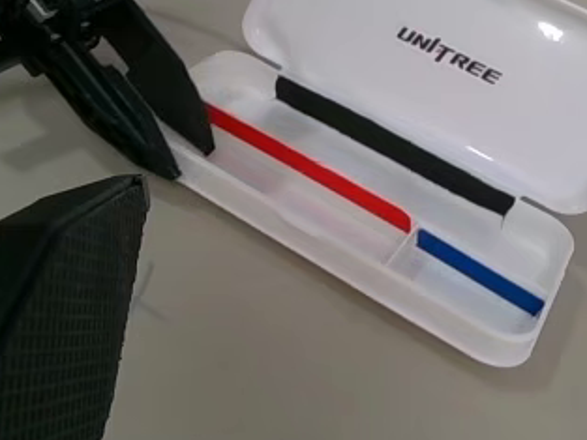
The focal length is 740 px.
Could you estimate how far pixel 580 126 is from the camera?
0.318 meters

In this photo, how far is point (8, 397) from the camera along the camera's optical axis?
6.6 centimetres

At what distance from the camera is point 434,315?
0.279 meters

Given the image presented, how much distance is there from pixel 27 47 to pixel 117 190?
23.2 cm

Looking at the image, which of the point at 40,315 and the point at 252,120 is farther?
the point at 252,120

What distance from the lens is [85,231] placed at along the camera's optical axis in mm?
84

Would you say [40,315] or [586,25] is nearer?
[40,315]

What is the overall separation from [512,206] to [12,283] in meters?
0.298

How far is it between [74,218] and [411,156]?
0.281 meters

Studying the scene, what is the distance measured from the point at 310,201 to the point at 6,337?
26.5 cm

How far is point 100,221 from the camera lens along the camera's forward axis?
0.088 meters

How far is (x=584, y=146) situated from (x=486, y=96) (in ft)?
0.160

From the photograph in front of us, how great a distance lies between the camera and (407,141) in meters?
0.349

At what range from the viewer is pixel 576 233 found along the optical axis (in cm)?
34.4

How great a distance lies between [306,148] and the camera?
354 mm

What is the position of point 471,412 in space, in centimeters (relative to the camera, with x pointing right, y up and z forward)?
(6.2, -6.7, 26.3)

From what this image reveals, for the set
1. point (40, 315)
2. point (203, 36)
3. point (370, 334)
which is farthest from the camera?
point (203, 36)

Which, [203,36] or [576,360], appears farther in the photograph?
[203,36]

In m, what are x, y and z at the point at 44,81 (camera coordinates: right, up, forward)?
(-0.117, 0.066, 0.352)

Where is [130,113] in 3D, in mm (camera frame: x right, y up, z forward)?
(-66, 44, 303)

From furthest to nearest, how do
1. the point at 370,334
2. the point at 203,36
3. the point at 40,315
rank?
the point at 203,36 → the point at 370,334 → the point at 40,315

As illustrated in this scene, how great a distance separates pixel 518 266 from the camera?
12.64 inches

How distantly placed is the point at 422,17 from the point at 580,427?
187mm
